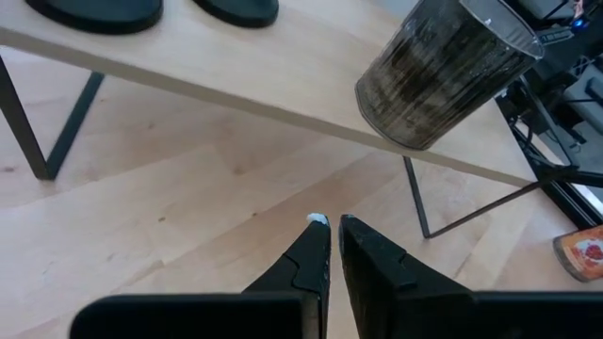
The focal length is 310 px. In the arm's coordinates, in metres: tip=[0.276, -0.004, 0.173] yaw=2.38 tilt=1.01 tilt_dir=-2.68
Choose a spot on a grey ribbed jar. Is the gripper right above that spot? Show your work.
Grey ribbed jar: pixel (464, 46)
Going straight down, the gripper lands at: (210, 305)
Error right in the image ~ 0.066 m
Error up in the image ~ 0.103 m
Image right, in the arm's axes = (cos(yaw), sin(yaw)) = (cos(2.38), sin(2.38)) = (-0.724, 0.690)
Image up, in the arm's axes = (-sin(yaw), cos(yaw)) = (-0.690, -0.724)
Move = error right * image right + error up * image up = 0.066 * (-0.724, 0.690) + 0.103 * (-0.690, -0.724) = (-0.119, -0.029) m
New position = tip + move = (0.276, -0.004) + (-0.119, -0.029) = (0.157, -0.033) m
Distance to move = sqrt((-0.119)**2 + (-0.029)**2) = 0.122 m
Lined up (within 0.02 m)? 0.122 >= 0.02, so no
